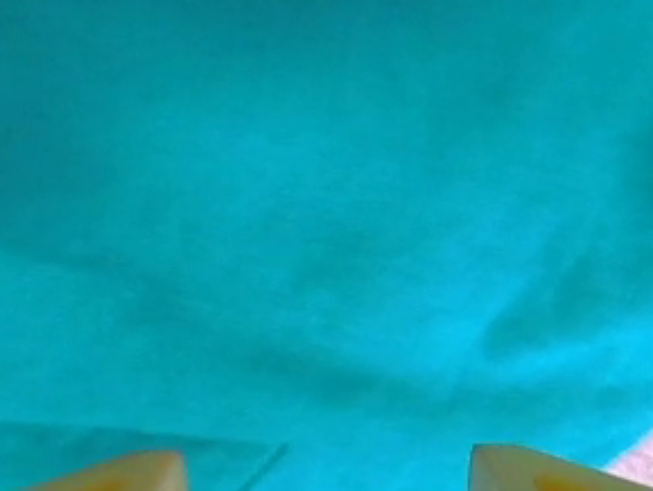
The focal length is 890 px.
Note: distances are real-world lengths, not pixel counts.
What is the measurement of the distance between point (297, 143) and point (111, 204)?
2.8 centimetres

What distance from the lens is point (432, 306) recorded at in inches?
6.00

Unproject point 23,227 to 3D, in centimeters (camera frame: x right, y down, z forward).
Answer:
(-4.3, -0.3, 12.5)

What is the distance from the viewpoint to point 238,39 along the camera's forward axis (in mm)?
114

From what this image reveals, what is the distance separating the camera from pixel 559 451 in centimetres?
18.0

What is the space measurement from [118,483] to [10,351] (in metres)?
0.064

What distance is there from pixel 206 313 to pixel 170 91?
0.040m

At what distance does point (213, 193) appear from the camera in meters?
0.128

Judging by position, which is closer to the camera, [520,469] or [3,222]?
[520,469]

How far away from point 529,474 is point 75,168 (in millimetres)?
72

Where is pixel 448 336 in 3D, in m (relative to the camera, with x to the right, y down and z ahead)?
(0.021, 0.015, 0.157)

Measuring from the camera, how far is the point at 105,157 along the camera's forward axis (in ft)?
0.396

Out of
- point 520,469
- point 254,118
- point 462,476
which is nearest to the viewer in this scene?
point 520,469

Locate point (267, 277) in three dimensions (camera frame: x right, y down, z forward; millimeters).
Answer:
(-9, 5, 140)

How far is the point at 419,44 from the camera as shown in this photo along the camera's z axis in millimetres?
122

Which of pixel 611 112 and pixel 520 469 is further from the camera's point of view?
pixel 611 112

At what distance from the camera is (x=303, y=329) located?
14.8 centimetres

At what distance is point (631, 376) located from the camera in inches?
6.73

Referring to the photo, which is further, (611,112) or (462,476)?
(462,476)

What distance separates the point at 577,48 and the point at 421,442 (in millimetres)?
81

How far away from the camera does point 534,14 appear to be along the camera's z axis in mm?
123

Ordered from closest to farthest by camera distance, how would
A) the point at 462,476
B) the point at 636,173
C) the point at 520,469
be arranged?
the point at 520,469 → the point at 636,173 → the point at 462,476

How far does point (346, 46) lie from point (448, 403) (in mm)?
76
